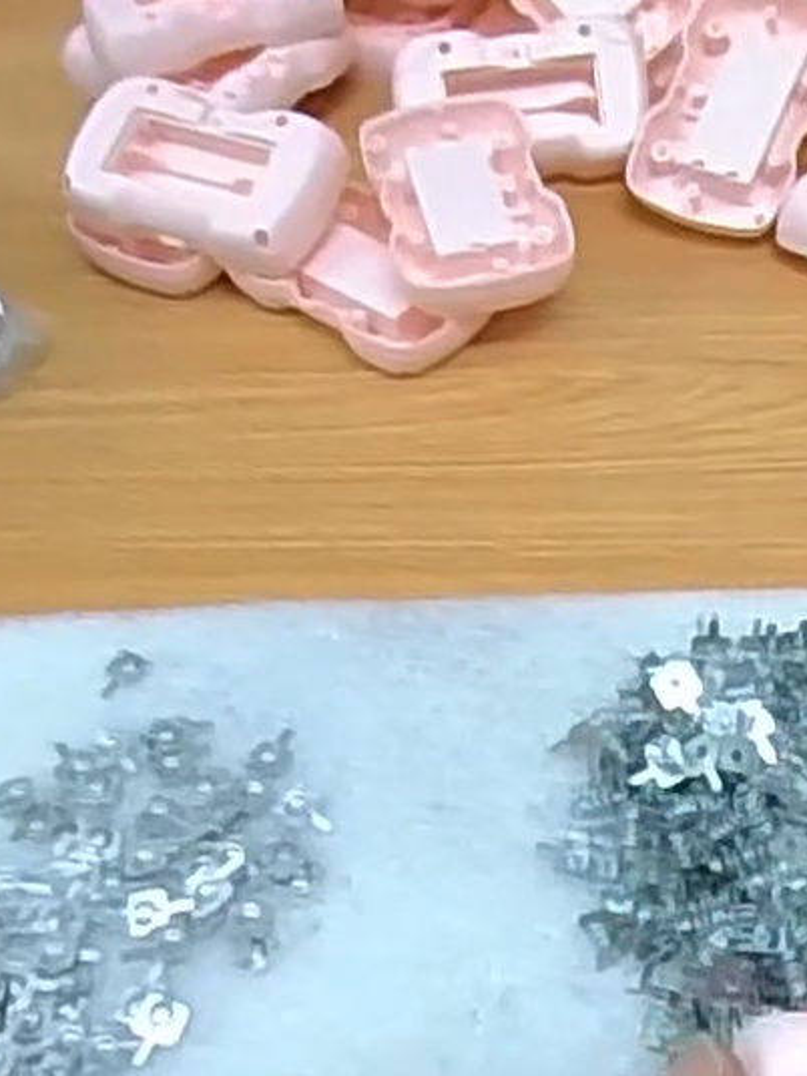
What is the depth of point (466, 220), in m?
0.447
